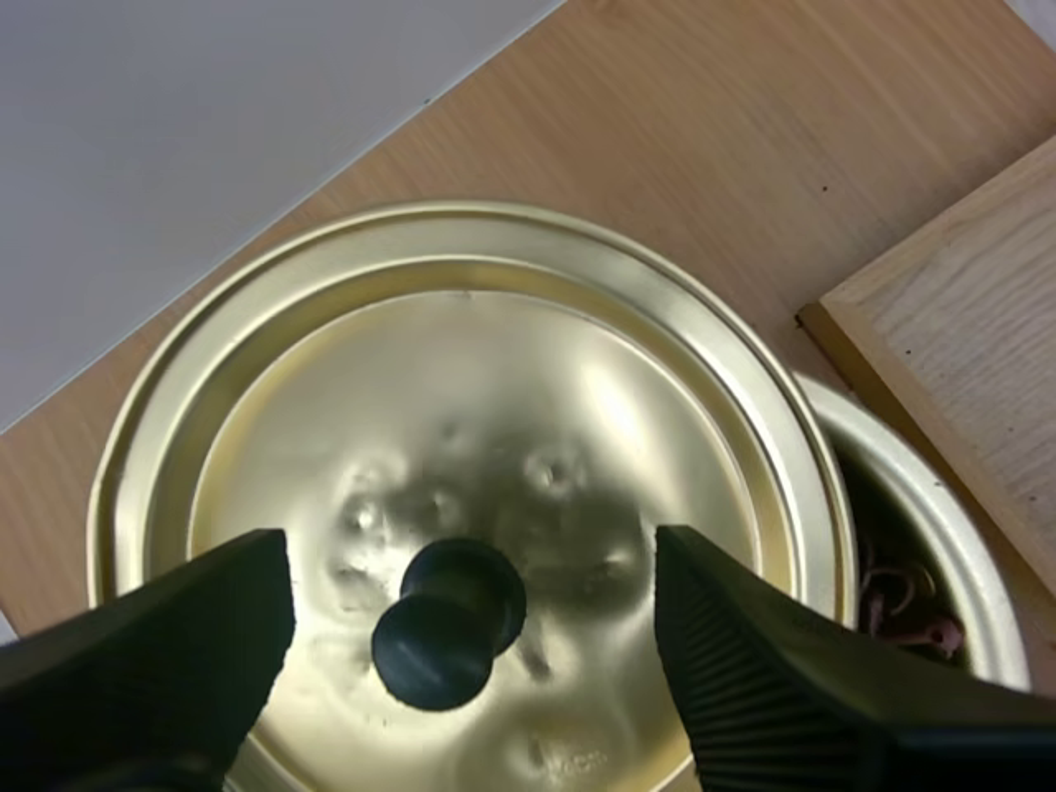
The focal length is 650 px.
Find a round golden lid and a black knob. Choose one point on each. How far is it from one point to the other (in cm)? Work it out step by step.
Round golden lid: pixel (500, 375), depth ≈ 14.3 cm
Black knob: pixel (456, 617), depth ≈ 11.3 cm
Offset in the image plane ≈ 4.4 cm
Depth offset = 14.3 − 11.3 = 3.0 cm
Total distance = √(offset in the image plane² + depth offset²) = √(4.4² + 3.0²) = 5.3 cm
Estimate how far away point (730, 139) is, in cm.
23.1
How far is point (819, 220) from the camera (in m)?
0.224
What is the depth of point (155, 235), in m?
0.257
